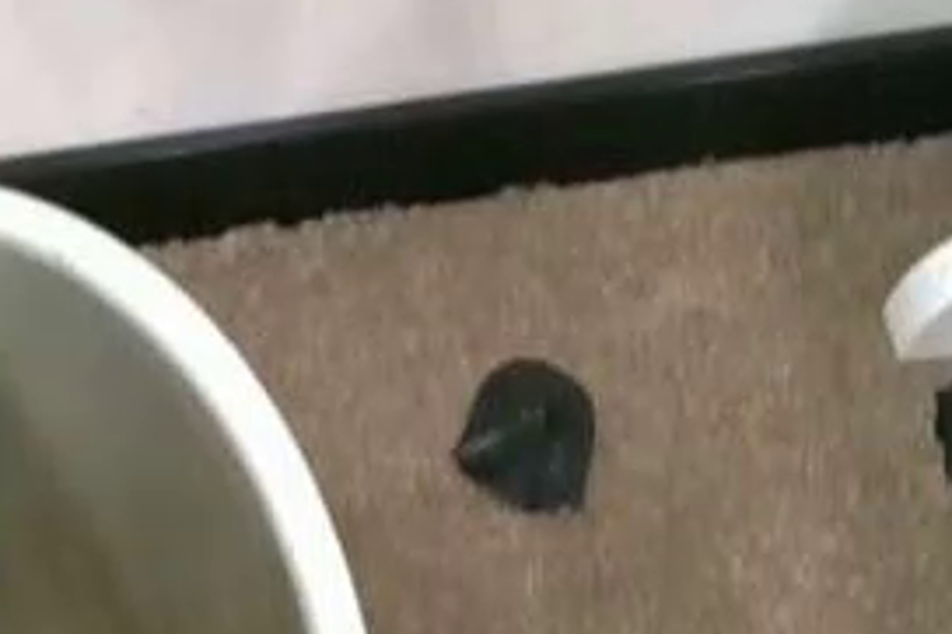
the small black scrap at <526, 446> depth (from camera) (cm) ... 54
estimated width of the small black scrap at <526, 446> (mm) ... 59
